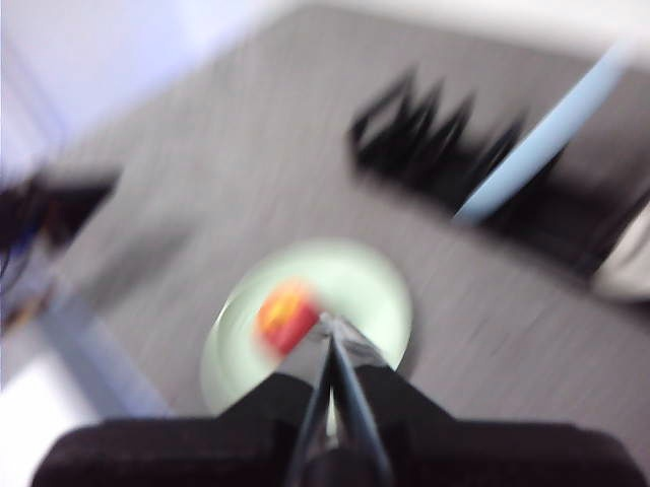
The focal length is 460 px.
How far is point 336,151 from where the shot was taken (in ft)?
2.181

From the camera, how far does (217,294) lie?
1.731 ft

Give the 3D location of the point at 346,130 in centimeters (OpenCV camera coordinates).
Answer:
(2.1, -16.9, 69.3)

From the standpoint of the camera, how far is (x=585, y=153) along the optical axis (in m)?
0.578

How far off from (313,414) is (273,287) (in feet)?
1.427

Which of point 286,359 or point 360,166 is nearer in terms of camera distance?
point 286,359

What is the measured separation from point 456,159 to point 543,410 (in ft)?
1.077

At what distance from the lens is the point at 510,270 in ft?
1.600

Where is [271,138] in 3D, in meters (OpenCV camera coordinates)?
(-0.095, -0.161, 0.711)

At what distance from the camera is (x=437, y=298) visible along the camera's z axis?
479mm

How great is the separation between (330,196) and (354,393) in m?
0.523

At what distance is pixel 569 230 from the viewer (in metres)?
0.502

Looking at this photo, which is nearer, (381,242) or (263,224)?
(381,242)

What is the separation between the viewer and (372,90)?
748 mm

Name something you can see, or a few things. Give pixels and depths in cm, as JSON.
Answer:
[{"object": "apple", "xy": [285, 314], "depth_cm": 42.0}, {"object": "green plate", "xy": [354, 279], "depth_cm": 51.1}]

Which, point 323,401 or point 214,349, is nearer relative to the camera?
point 323,401

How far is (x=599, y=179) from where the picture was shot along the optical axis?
54.7 centimetres

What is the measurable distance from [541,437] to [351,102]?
72.4cm
